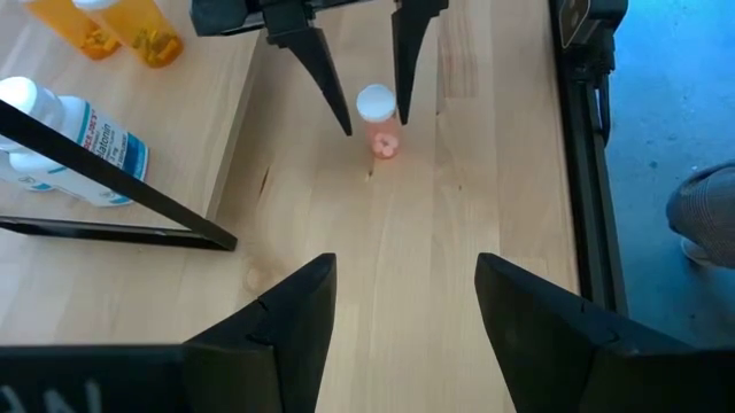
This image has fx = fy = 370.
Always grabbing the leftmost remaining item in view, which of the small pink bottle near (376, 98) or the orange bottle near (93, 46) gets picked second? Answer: The small pink bottle
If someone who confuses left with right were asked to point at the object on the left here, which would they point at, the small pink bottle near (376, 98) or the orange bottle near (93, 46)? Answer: The small pink bottle
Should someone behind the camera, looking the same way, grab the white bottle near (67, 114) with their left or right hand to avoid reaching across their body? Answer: Left
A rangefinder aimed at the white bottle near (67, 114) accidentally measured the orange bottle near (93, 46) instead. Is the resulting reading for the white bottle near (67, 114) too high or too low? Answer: Too high
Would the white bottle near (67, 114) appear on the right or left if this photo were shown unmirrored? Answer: Left
